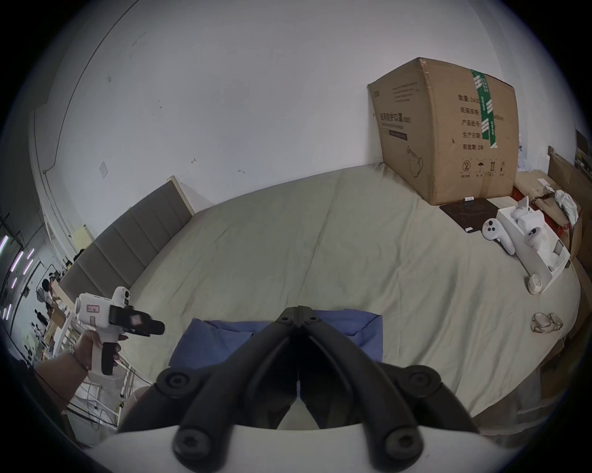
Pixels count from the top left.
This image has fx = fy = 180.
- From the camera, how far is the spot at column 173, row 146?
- About 39.6 in
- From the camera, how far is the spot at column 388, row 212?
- About 20.8 in
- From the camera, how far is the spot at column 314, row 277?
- About 16.3 in
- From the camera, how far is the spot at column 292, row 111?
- About 33.6 in
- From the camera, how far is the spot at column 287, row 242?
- About 22.1 in
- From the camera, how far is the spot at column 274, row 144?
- About 38.9 in
